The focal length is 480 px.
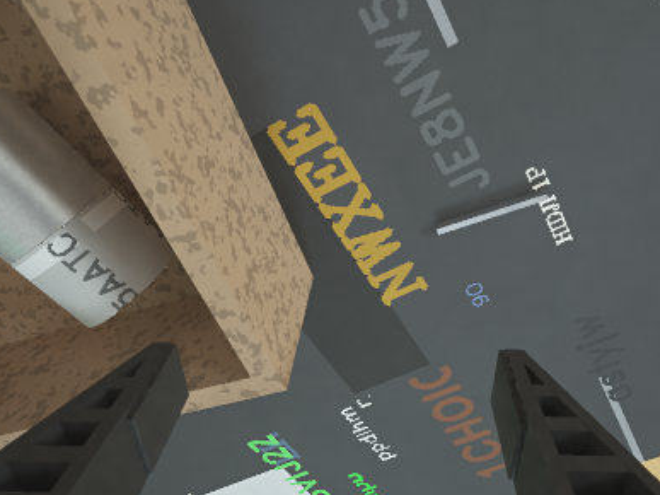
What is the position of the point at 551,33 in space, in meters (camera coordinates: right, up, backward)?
(0.061, 0.059, -0.122)

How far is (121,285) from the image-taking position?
14.0 centimetres

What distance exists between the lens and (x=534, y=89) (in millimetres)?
130

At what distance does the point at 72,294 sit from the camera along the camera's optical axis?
0.457ft

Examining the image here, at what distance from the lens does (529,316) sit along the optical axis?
17.2 cm

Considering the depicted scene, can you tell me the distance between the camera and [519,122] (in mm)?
135

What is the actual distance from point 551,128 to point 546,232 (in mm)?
37

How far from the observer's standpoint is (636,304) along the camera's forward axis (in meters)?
0.165

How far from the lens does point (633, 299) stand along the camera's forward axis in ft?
0.536

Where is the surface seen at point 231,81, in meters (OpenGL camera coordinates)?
(-0.027, 0.048, -0.140)

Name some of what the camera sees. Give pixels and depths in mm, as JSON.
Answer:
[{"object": "battery", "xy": [34, 203], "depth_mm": 130}, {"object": "bin", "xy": [150, 91], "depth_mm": 103}]

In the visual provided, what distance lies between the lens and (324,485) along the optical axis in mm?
236
